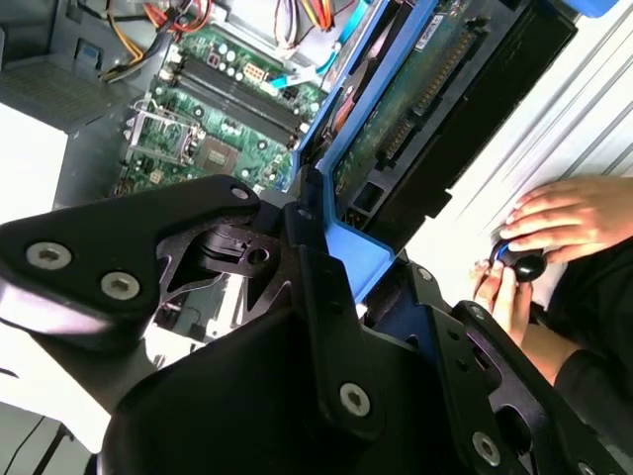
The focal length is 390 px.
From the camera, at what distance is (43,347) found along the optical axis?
0.204ft

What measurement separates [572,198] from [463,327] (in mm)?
430

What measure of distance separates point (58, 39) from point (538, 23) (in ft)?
1.471

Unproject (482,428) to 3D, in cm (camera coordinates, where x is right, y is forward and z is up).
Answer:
(3.2, 7.3, -3.7)

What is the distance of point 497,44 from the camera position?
0.104 metres

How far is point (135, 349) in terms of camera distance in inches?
2.76

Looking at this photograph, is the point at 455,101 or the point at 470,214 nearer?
the point at 455,101

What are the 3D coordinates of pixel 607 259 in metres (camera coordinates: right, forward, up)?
(0.425, 0.562, -0.035)

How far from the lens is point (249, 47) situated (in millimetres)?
388

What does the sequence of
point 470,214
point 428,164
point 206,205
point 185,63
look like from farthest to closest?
point 470,214 > point 185,63 > point 428,164 > point 206,205

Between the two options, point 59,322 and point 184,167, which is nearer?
point 59,322

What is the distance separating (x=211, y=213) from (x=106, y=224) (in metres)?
0.025

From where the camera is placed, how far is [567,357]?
52.4 centimetres

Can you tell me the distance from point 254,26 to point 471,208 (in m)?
0.327

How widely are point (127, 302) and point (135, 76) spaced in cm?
41.6

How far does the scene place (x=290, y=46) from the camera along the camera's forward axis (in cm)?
37.3

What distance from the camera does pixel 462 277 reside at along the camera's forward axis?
544 mm

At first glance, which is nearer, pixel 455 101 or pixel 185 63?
pixel 455 101

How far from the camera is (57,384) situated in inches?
2.53

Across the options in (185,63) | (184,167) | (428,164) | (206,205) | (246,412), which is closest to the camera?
(246,412)

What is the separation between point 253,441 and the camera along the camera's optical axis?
0.191ft

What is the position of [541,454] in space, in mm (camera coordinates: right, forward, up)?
(50, 85, -48)

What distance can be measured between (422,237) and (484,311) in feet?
1.304
